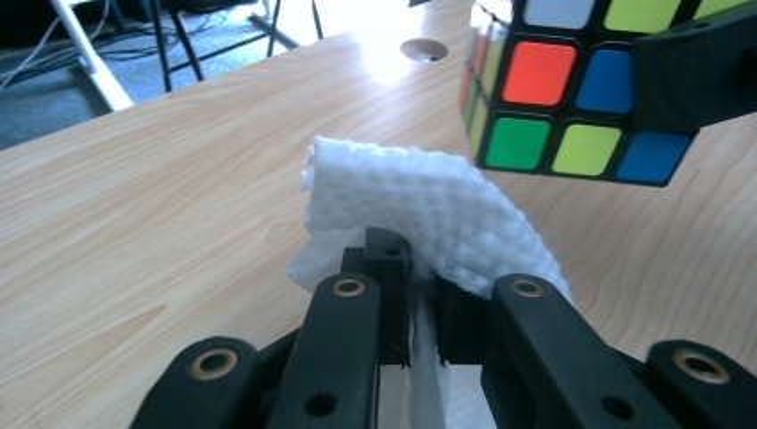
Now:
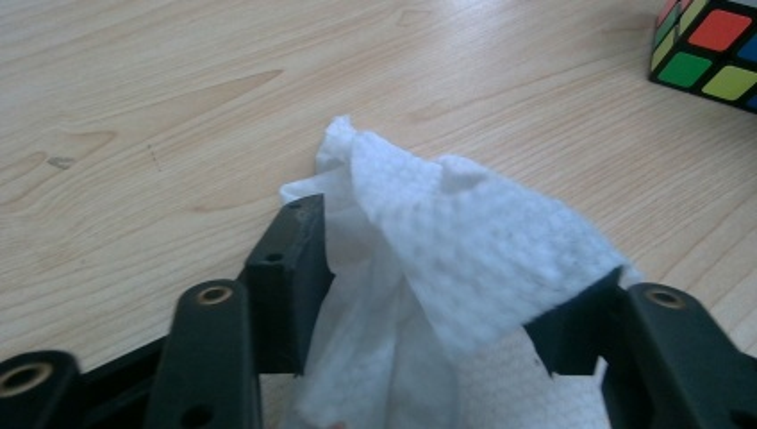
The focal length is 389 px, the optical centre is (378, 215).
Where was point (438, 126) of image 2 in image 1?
hidden
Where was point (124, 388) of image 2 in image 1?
on the gripper
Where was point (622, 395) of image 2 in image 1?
on the gripper
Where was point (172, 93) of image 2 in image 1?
[60, 349]
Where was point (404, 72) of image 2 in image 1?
[271, 289]
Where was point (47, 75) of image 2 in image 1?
out of view
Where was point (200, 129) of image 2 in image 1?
[86, 384]
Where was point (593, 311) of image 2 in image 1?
on the gripper
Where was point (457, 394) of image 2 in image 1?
out of view
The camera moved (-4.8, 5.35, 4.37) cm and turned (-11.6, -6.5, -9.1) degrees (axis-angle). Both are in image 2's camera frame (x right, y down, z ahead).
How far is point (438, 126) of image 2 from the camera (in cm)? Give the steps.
In image 1: hidden, so can't triangulate
Estimated depth ≈ 16.0 cm
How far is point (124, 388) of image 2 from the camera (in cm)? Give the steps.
In image 1: it moves with the camera, so can't triangulate
Estimated depth ≈ 6.3 cm
